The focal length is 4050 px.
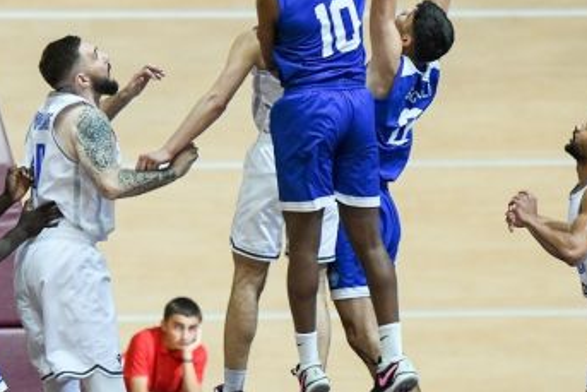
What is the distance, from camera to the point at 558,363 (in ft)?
89.7

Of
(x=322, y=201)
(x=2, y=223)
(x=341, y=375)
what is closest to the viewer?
(x=322, y=201)

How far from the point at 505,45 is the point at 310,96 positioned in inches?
485

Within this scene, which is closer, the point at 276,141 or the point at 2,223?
the point at 276,141

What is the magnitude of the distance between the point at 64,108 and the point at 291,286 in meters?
1.70

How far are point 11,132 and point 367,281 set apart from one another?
35.7ft

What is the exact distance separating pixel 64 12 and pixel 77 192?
10046 mm

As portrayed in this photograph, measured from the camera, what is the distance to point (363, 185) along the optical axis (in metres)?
15.6

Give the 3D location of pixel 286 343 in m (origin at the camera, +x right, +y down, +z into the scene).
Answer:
(-0.05, 0.98, 26.90)

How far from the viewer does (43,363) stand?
17.0 metres

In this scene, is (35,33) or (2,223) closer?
(2,223)

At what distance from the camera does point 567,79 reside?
2753 centimetres

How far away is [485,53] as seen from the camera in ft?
90.2

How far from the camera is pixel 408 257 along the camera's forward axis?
2726 centimetres

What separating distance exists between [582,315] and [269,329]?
7.10 feet

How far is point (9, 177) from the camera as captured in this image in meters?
16.8

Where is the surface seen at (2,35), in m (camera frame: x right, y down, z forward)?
(-1.93, -1.07, 26.89)

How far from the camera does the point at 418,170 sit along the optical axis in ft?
89.6

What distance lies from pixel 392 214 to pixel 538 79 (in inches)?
416

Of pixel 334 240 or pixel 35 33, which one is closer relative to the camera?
pixel 334 240

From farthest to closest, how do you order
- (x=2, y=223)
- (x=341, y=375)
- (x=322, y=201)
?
1. (x=341, y=375)
2. (x=2, y=223)
3. (x=322, y=201)

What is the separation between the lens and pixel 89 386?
1701cm

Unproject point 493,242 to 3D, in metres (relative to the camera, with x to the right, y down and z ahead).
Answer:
(1.35, 0.31, 27.39)
